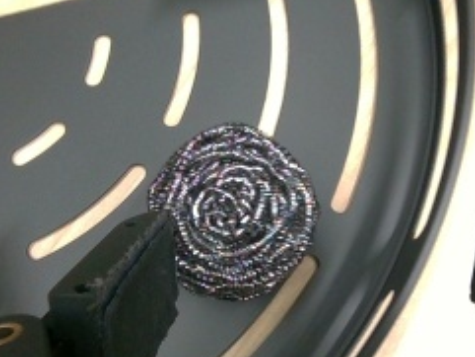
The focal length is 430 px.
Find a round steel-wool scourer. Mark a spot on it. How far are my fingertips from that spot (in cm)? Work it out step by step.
Where the fingertips would meet: pixel (324, 237), depth: about 11.4 cm
Round steel-wool scourer: pixel (233, 210), depth: about 13.5 cm
Ahead = object depth - fingertip depth = 13.5 - 11.4 = 2.1 cm
Right of the fingertips: about -2.7 cm
Down from the fingertips: about -0.7 cm
Distance = sqrt(ahead^2 + right^2 + down^2) = sqrt(2.1^2 + (-2.7)^2 + (-0.7)^2) = 3.5 cm
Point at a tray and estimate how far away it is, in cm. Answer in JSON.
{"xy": [18, 91], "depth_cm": 18.9}
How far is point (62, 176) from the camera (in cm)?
18.1
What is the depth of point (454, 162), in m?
0.144
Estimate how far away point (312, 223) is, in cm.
14.1
